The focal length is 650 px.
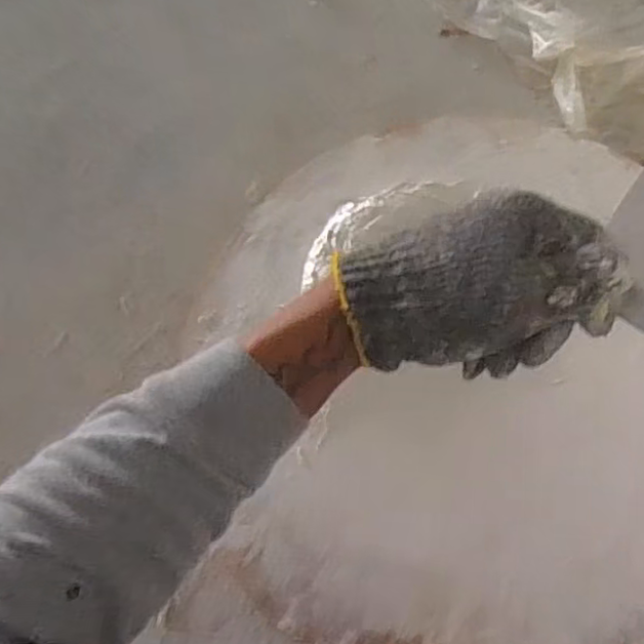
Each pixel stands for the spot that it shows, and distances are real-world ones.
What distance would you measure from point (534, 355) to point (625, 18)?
73.7cm

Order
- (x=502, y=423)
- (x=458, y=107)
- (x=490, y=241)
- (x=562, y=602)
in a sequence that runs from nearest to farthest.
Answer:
1. (x=490, y=241)
2. (x=562, y=602)
3. (x=502, y=423)
4. (x=458, y=107)

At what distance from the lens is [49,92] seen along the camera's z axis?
84.3cm

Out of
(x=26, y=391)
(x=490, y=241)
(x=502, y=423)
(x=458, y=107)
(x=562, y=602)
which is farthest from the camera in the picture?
(x=458, y=107)

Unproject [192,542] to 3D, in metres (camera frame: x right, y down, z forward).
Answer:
(-0.055, 0.102, 0.310)

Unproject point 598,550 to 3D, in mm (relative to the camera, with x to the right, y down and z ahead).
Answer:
(257, 213, 550)

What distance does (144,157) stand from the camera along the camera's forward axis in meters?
0.817

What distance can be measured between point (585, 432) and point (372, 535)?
227 millimetres

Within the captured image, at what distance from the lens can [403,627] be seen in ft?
1.810

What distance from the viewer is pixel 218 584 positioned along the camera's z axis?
1.975 ft

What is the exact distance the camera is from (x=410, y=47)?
0.849 m

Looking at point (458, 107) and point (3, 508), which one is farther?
point (458, 107)

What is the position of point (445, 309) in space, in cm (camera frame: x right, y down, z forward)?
(5.7, -0.5, 28.2)

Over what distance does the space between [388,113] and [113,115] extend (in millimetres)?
315

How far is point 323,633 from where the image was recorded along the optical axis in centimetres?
55.8

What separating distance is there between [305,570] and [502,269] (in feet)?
1.342

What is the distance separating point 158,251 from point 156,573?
518 millimetres

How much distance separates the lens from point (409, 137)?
0.739 meters

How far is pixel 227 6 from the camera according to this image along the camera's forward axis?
0.890 metres

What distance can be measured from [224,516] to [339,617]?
30.7cm

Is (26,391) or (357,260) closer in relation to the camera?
(357,260)

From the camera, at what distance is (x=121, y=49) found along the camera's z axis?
85.7cm

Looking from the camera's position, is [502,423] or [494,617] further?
[502,423]
